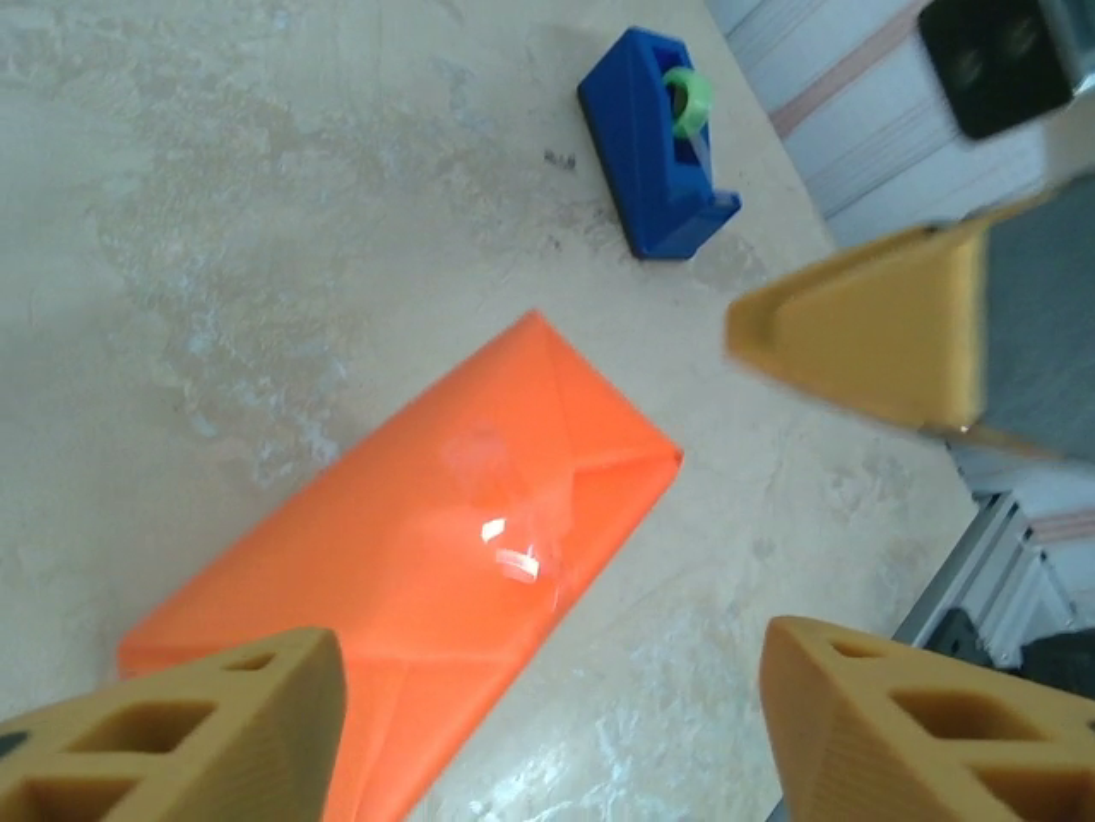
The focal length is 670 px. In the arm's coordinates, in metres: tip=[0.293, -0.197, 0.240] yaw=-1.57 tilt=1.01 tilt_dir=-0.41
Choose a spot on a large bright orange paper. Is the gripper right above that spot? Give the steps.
Large bright orange paper: at (454, 535)
Where the gripper would land: (376, 672)
Error right in the picture ≈ 0.016 m
Error up in the picture ≈ 0.033 m
Picture right, in the arm's axes = (cos(yaw), sin(yaw)) = (cos(-1.57), sin(-1.57)) = (0.001, -1.000)
Picture up, in the arm's axes = (-sin(yaw), cos(yaw)) = (1.000, 0.001)
Move = error right * picture right + error up * picture up = 0.016 * (0.001, -1.000) + 0.033 * (1.000, 0.001) = (0.033, -0.016) m
New position = tip + move = (0.293, -0.197) + (0.033, -0.016) = (0.326, -0.213) m
Distance to move = sqrt(0.033^2 + (-0.016)^2) = 0.037 m
Lined up (within 0.02 m)? 0.037 >= 0.02, so no
